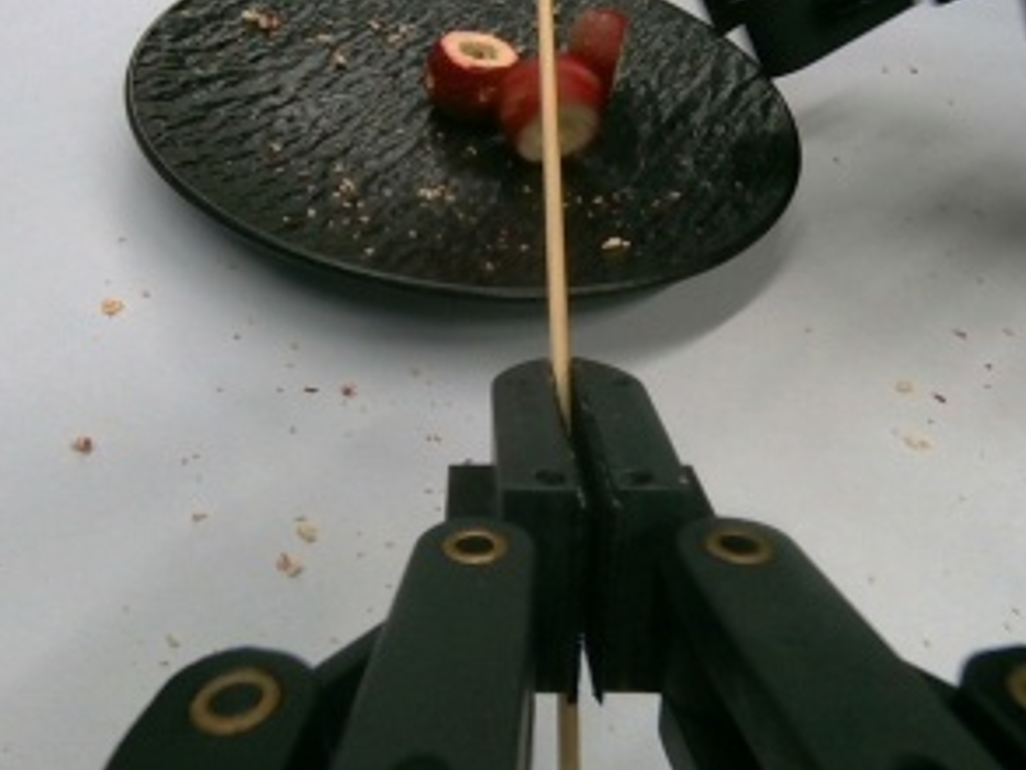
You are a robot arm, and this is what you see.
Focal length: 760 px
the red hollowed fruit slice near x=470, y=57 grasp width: 25 mm
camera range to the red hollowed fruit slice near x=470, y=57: 237 mm
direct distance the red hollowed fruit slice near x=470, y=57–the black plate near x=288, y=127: 61 mm
